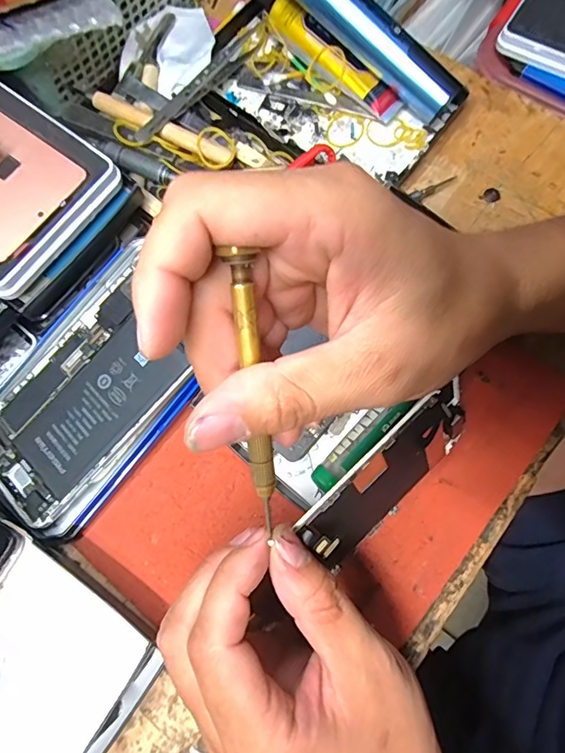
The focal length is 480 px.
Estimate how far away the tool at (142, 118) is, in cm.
31.9
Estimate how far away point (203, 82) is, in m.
0.33
